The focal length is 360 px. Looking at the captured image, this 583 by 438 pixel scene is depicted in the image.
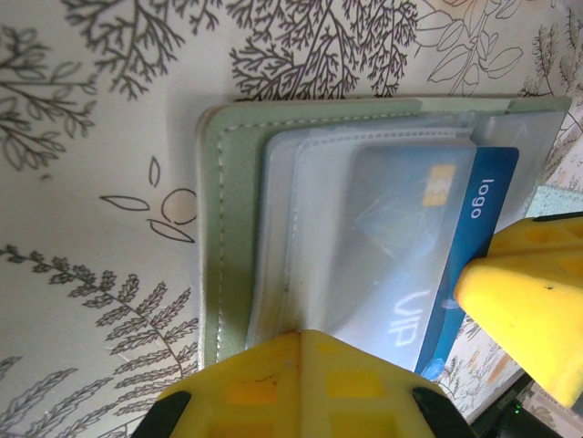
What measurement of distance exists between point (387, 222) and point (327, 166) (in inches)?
1.09

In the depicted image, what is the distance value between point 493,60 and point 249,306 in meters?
0.102

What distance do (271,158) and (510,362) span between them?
398mm

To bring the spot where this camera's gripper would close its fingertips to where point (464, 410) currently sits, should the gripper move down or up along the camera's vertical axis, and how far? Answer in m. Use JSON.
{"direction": "down", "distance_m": 0.136}

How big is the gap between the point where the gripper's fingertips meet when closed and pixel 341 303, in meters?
0.016

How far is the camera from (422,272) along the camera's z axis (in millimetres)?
107

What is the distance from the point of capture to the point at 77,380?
0.220 feet

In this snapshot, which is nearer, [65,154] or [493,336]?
[65,154]

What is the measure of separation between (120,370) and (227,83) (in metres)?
0.060

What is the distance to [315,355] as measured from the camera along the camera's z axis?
77 mm

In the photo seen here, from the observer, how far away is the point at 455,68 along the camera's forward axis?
98 mm

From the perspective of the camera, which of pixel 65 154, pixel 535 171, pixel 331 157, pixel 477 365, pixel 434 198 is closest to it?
pixel 65 154

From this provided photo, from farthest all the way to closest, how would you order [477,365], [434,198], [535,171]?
1. [477,365]
2. [535,171]
3. [434,198]

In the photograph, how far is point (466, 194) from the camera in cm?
9.8

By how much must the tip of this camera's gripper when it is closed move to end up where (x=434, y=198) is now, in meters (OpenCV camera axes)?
(0.036, -0.040, 0.002)

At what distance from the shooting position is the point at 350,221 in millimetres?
87

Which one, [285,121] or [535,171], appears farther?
[535,171]

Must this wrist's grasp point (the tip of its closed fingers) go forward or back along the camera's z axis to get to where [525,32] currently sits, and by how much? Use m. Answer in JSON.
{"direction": "forward", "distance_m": 0.019}

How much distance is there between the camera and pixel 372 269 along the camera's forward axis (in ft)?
0.322

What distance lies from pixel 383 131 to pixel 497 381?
0.385 m

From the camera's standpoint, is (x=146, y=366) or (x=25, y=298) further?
(x=146, y=366)

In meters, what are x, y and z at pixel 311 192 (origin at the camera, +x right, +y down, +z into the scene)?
(0.004, -0.006, 0.076)

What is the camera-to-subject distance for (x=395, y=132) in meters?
0.085

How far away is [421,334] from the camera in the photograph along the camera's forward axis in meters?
0.121

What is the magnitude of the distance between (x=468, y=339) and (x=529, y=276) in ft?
0.494

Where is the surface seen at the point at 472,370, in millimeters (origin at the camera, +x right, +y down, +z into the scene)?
(135, 114, 266)

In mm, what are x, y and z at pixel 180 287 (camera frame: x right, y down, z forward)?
(-23, 14, 73)
